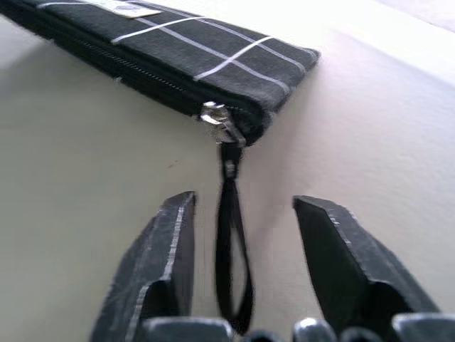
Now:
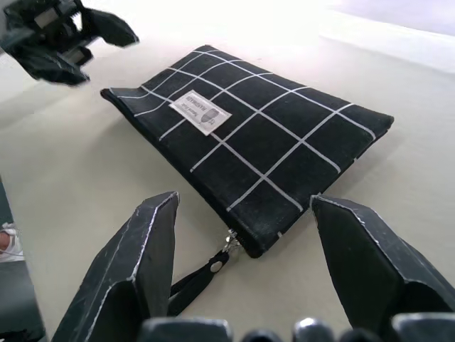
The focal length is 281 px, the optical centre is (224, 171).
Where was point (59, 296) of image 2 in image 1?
out of view
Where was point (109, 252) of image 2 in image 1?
on the gripper
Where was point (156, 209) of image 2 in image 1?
on the gripper
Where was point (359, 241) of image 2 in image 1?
on the gripper
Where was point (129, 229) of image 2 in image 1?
on the gripper
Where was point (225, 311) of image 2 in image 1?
out of view
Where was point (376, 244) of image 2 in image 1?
on the gripper
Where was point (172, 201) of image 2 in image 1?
on the gripper
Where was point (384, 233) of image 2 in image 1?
on the gripper
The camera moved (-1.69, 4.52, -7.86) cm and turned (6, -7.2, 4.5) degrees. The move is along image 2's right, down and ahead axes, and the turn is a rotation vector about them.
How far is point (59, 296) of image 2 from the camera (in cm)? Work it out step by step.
Same point in image 1: out of view, so can't triangulate
Depth by eye ≈ 17.6 cm
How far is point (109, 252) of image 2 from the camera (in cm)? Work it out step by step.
Same point in image 1: it moves with the camera, so can't triangulate
Depth by eye ≈ 6.4 cm
